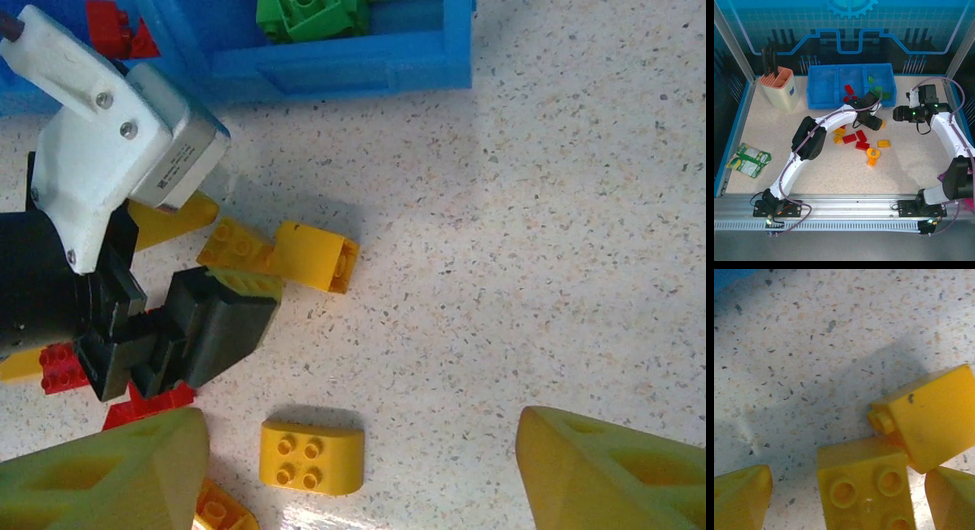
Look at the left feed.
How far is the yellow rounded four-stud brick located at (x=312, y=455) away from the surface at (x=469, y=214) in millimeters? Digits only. 161
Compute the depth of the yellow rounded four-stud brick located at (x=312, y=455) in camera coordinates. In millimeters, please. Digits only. 237
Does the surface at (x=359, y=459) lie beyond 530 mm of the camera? No.
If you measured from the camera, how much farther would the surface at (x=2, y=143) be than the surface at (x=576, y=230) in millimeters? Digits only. 128
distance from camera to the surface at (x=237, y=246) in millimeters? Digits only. 243
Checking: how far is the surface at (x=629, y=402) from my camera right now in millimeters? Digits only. 215
